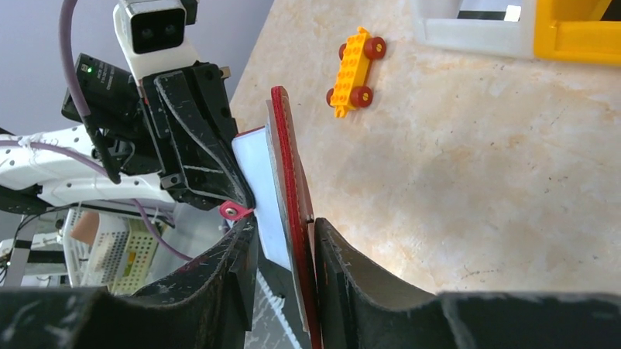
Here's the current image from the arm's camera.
the yellow bin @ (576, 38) less than 100 mm from the end effector fingertips
(yes/no) no
